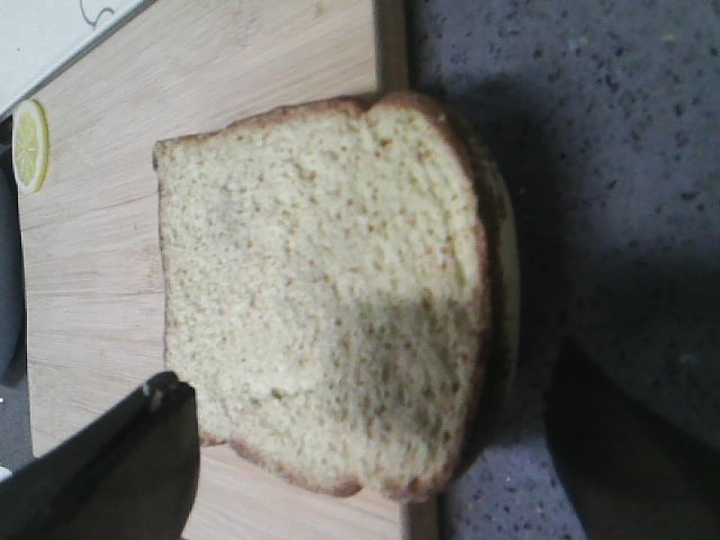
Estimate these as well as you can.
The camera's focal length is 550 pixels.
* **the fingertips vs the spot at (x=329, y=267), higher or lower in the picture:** Lower.
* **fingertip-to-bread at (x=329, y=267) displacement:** Left: 0.01 meters; up: 0.01 meters; forward: 0.05 meters.
